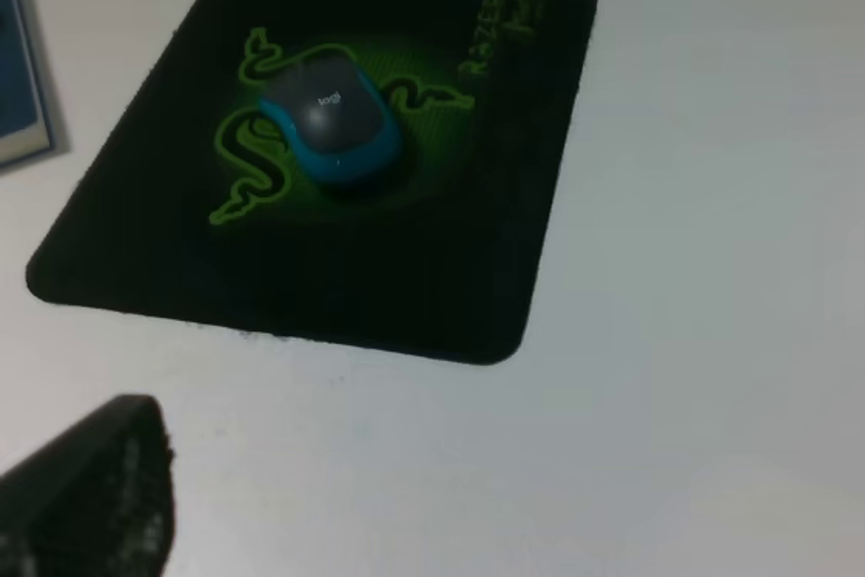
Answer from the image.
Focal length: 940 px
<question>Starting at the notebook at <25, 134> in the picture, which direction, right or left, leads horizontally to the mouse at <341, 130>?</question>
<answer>Right</answer>
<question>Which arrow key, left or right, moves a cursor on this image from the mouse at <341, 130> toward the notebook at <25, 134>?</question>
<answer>Left</answer>
